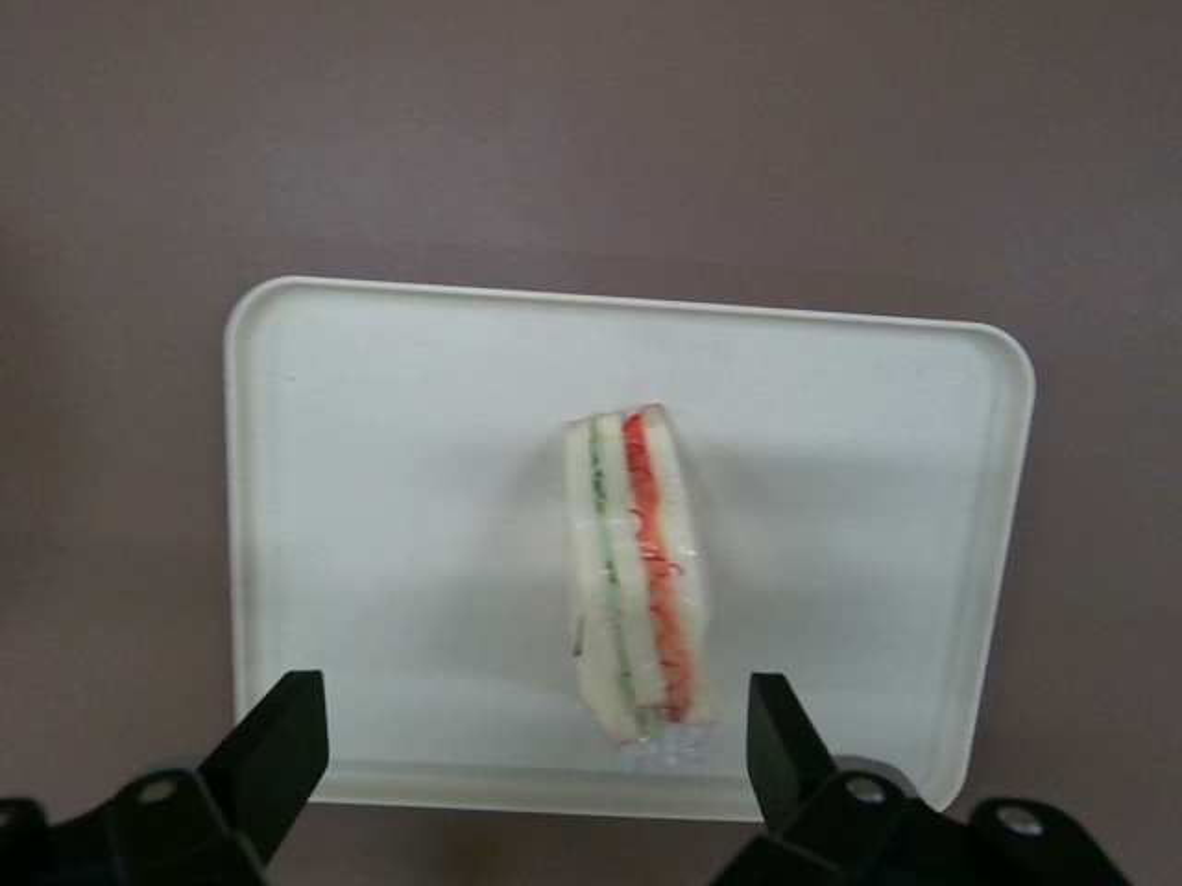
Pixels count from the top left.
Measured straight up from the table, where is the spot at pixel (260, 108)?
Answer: around 0.0 inches
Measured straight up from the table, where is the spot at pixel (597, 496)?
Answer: around 1.6 inches
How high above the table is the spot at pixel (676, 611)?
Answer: around 3.0 inches
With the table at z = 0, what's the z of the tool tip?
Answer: around 7.6 inches
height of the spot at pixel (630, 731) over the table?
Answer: around 3.4 inches
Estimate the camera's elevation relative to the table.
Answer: around 13.6 inches
